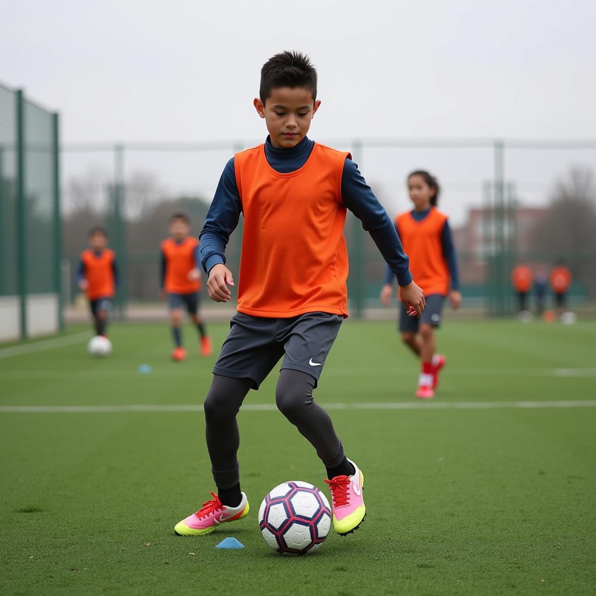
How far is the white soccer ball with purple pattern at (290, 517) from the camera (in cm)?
339.8
